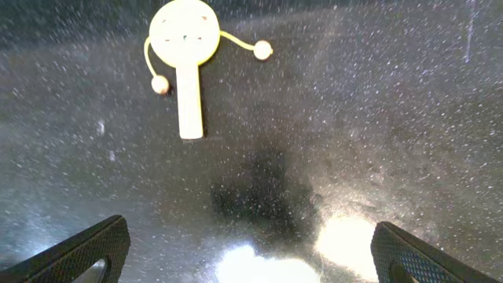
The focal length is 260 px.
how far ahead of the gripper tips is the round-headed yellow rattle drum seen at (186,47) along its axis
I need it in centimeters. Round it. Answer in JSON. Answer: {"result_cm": 11}
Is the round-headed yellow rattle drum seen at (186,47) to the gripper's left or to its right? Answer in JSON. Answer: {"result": "left"}
